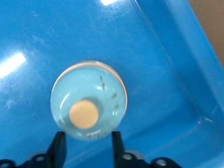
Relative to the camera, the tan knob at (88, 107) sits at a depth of 0.135 metres.
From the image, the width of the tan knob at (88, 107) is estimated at 0.021 metres.
